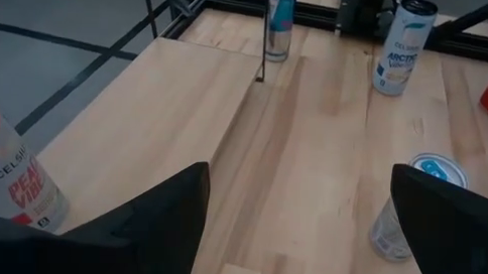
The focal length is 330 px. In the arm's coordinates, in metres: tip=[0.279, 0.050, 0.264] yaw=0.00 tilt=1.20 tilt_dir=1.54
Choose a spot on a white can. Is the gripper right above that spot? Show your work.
White can: pixel (5, 186)
Where the gripper would land: below the picture
Gap right in the picture ≈ -0.225 m
Gap up in the picture ≈ 0.095 m
Picture right, in the arm's axes = (cos(yaw), sin(yaw)) = (cos(0.00), sin(0.00)) = (1.000, 0.000)
Picture up, in the arm's axes = (-sin(yaw), cos(yaw)) = (0.000, 1.000)
Move = gap right × picture right + gap up × picture up = -0.225 × (1.000, 0.000) + 0.095 × (0.000, 1.000) = (-0.225, 0.095) m
Target = tip + move = (0.279, 0.050) + (-0.225, 0.095) = (0.054, 0.145) m
Length of the move = √((-0.225)² + 0.095²) = 0.244 m
Lined up (within 0.02 m)? 0.244 ≥ 0.02, so no
